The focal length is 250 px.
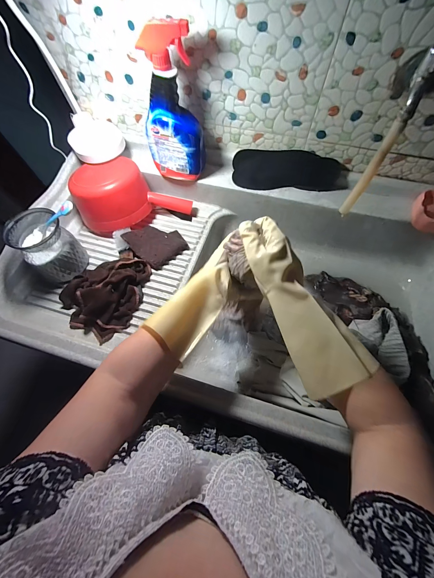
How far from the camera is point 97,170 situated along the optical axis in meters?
0.57

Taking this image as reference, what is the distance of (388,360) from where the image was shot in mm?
506

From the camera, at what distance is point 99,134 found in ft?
1.97

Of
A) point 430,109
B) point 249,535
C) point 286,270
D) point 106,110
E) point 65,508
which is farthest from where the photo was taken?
point 106,110

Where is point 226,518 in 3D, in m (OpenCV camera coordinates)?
(0.008, 0.199, 0.212)

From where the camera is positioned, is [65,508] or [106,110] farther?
[106,110]

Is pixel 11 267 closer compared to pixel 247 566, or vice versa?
pixel 247 566

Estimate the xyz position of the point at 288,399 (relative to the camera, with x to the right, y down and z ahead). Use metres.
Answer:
(0.139, 0.215, 0.477)

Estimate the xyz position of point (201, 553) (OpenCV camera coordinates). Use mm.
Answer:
(-12, 205, 190)

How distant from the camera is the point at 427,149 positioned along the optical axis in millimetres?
480

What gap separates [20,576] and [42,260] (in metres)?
0.47

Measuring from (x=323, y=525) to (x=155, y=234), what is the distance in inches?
22.54

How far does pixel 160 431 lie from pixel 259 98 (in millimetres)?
595

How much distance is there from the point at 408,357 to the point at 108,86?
85.8cm

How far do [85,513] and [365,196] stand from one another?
0.69 m

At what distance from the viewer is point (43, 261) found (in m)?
0.49

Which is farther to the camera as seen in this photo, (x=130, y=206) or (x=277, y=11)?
(x=130, y=206)

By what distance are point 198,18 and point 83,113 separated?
0.35 m

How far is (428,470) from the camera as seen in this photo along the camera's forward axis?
0.23m

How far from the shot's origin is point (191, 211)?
25.30 inches

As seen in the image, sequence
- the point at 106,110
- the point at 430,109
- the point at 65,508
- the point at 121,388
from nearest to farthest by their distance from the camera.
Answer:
1. the point at 65,508
2. the point at 121,388
3. the point at 430,109
4. the point at 106,110

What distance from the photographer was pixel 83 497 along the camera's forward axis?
0.18 metres

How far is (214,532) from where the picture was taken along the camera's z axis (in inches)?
8.24
